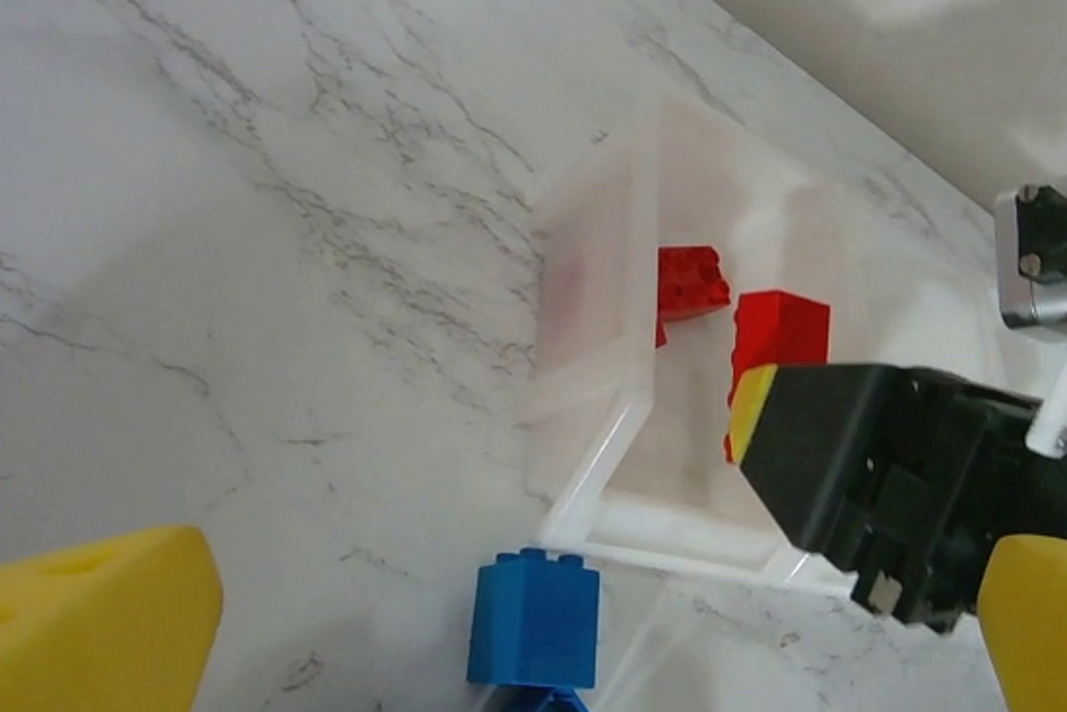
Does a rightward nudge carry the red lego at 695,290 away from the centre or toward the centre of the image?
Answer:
Away from the centre.
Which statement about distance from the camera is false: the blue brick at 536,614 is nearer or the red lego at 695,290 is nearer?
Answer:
The red lego is nearer.
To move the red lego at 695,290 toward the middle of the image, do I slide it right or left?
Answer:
Left.
